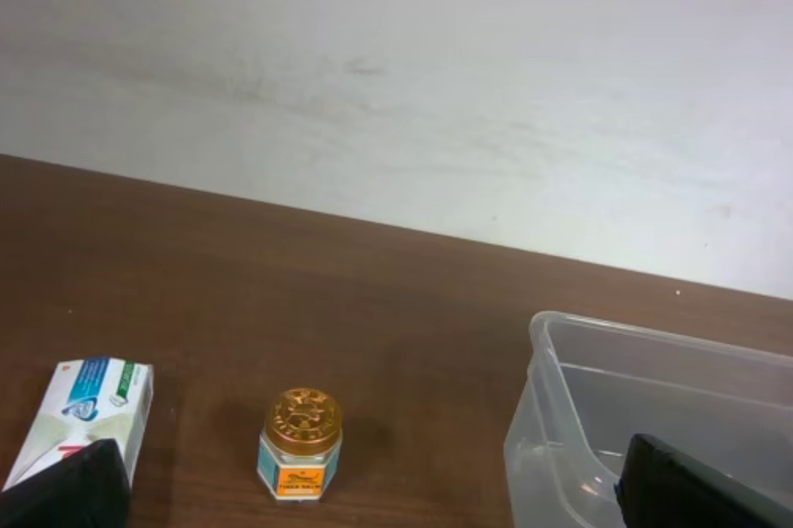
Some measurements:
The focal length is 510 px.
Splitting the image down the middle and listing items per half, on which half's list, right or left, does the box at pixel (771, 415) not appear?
Left
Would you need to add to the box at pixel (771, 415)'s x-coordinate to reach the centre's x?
No
